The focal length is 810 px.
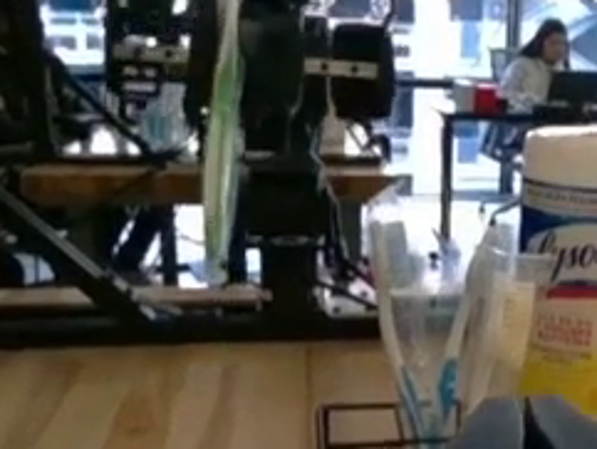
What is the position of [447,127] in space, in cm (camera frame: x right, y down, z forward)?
(71.2, -46.0, 383.2)

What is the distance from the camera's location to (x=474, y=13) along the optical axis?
4.36 meters

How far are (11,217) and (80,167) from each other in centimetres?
109.5

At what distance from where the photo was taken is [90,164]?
183.1 cm

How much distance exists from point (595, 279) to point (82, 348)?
46.0 centimetres

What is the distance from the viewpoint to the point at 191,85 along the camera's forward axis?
0.54 metres

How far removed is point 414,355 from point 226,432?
0.27 m

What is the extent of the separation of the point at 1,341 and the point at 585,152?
530 millimetres

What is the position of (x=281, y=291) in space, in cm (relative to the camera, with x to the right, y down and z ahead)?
(-1.3, 6.3, 76.3)

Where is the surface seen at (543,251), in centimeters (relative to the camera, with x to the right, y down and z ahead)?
(16.8, 1.8, 53.5)

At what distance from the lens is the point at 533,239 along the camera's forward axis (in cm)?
54.1

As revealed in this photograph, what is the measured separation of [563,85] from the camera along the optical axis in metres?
3.83

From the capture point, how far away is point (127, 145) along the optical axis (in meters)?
1.98

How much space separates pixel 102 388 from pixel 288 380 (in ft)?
0.47

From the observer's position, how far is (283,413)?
609 millimetres

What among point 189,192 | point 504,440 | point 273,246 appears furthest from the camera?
point 189,192

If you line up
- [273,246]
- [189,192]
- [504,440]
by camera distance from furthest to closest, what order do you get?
[189,192] > [273,246] > [504,440]

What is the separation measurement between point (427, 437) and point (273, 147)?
376mm

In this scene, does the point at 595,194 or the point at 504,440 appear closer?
the point at 504,440

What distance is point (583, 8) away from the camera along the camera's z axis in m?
4.35

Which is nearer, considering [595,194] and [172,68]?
[595,194]

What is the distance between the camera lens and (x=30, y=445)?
1.889ft
